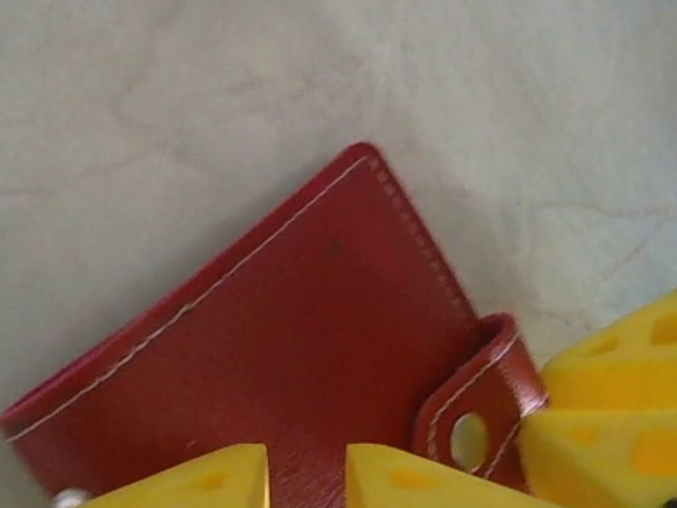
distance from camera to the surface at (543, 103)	16.6 cm
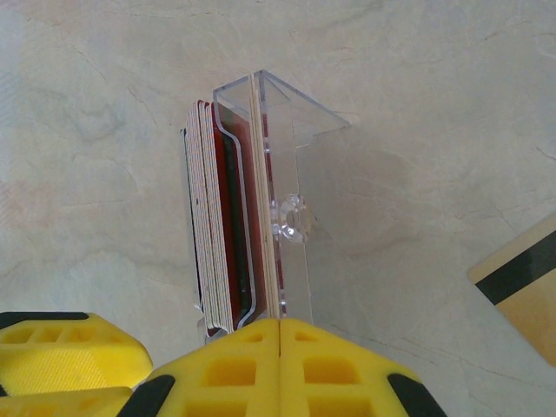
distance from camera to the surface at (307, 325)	8.4 cm
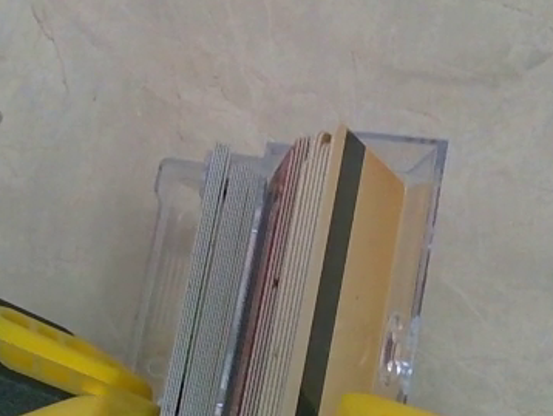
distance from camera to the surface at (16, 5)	28.9 cm
